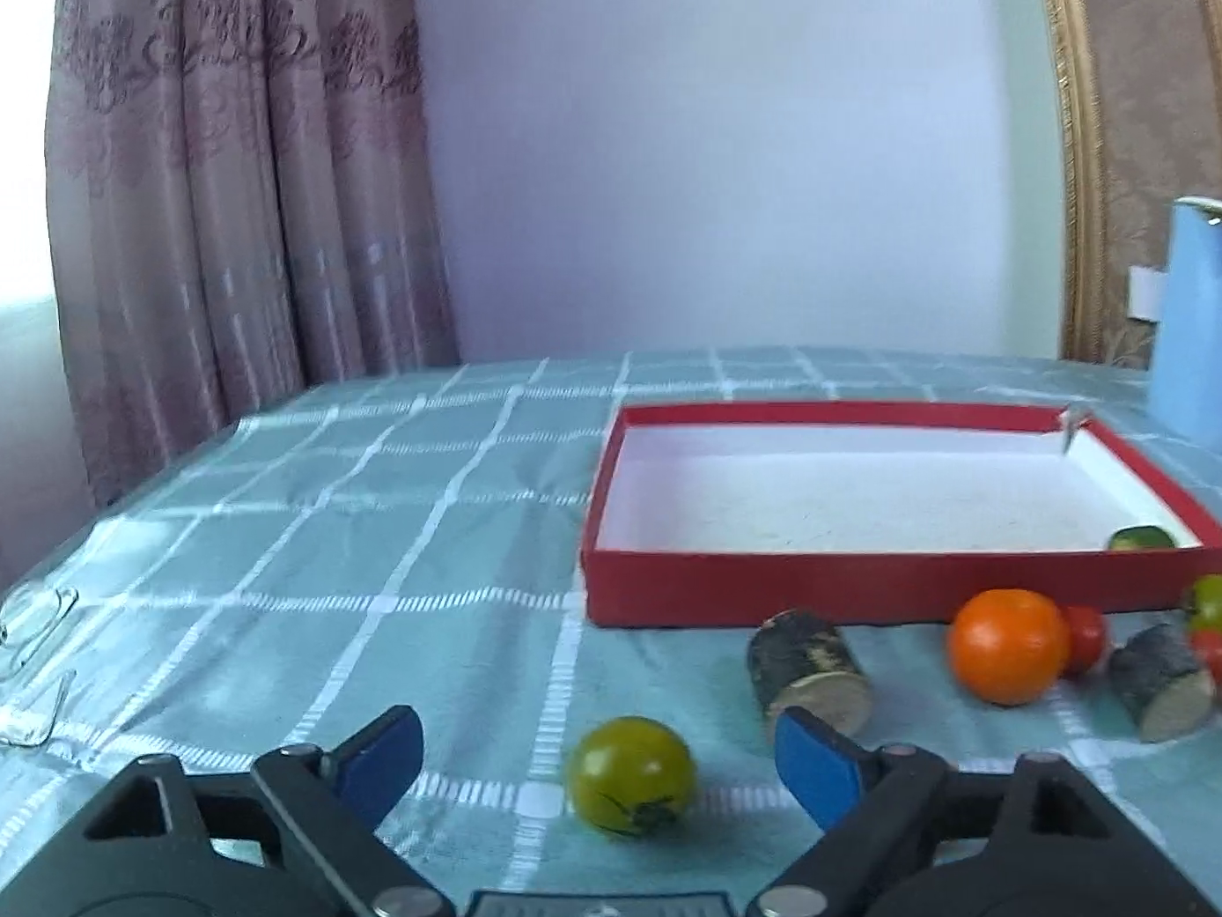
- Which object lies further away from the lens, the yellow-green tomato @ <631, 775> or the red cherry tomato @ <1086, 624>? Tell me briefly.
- The red cherry tomato is more distant.
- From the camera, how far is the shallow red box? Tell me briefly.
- Somewhere near 12.6 in.
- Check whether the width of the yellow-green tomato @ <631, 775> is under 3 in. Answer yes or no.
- Yes
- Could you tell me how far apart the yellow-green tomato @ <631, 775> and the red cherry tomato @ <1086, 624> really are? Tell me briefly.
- Close to 6.8 in.
